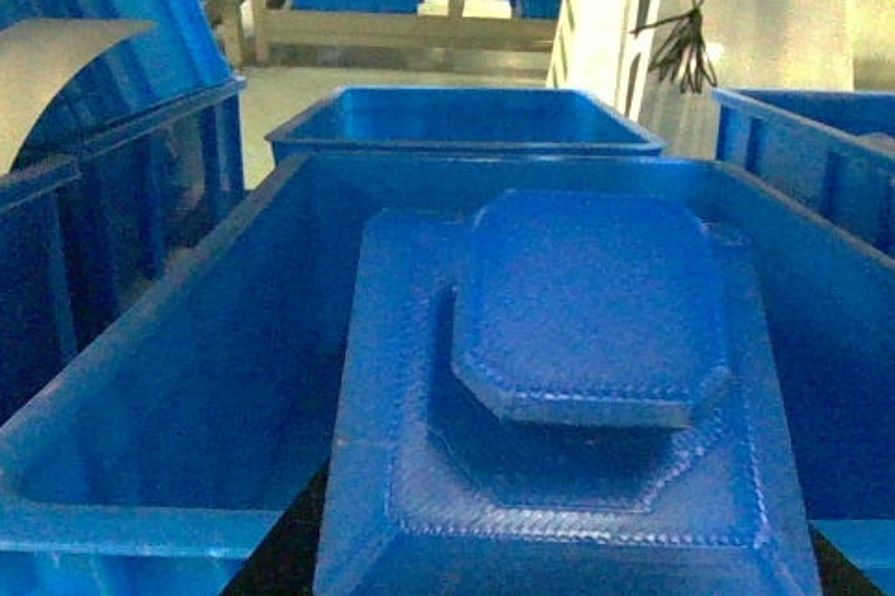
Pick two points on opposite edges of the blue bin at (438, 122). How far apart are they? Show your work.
Real size ≈ 33.0 cm
Endpoints: (282, 125), (628, 120)
Apparent size = √((628 − 282)² + (125 − 120)²) = 346 px
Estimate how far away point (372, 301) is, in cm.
7.2
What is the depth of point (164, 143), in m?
0.71
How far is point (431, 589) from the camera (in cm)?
6.3
